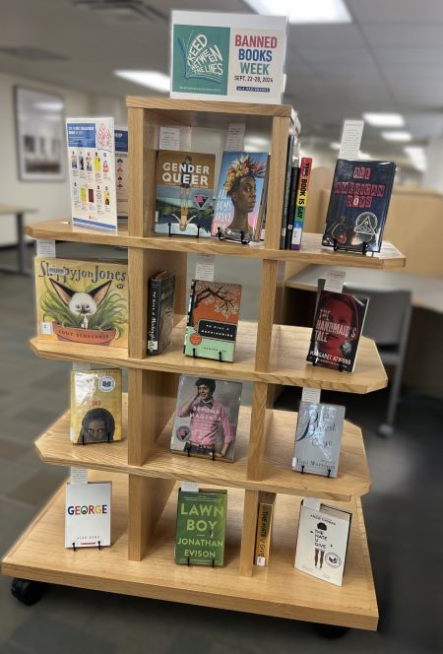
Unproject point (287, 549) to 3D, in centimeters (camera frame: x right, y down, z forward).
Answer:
(23, 77, 184)

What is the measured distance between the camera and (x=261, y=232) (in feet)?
5.08

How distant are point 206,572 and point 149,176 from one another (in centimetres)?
124

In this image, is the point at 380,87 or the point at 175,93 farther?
the point at 380,87

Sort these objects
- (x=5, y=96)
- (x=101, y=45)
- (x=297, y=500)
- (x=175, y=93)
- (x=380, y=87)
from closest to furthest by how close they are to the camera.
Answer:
(x=175, y=93) → (x=297, y=500) → (x=101, y=45) → (x=380, y=87) → (x=5, y=96)

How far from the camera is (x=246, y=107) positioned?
1338 millimetres

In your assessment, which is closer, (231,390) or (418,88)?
(231,390)

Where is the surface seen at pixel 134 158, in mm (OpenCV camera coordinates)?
(-231, -448, 1407)

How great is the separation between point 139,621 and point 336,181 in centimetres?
147

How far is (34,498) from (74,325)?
3.34 feet

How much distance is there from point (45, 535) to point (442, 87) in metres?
6.10

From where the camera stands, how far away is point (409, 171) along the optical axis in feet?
76.1

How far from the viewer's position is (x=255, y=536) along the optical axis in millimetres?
1695

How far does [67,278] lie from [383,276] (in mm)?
2392

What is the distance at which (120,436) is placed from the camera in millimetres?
1785

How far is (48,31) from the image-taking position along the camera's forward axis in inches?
185

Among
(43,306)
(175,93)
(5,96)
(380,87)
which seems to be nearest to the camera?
(175,93)

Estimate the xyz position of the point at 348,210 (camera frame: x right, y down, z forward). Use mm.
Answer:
(342, -315, 1434)

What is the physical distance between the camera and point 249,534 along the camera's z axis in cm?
168

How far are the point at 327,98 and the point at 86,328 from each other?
693 cm

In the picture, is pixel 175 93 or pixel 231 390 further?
pixel 231 390

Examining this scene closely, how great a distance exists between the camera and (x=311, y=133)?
495 inches

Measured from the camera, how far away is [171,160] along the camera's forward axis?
1499 mm
